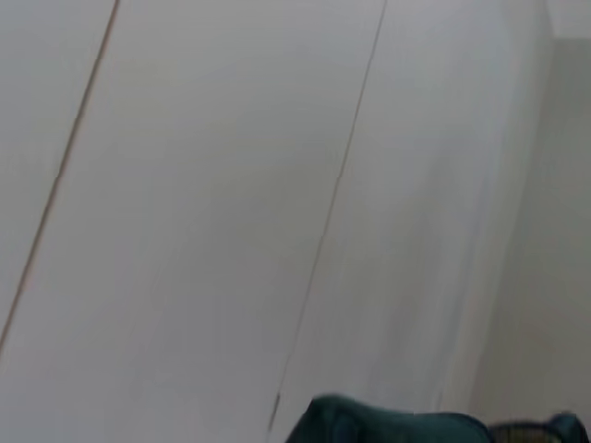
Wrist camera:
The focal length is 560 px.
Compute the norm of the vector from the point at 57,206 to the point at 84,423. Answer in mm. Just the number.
172
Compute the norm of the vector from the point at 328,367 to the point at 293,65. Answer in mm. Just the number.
406
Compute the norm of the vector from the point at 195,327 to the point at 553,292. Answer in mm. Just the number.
1328
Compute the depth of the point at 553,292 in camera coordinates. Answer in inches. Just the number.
61.6
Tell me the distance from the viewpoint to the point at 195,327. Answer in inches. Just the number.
20.5
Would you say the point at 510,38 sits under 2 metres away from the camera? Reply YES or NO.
YES
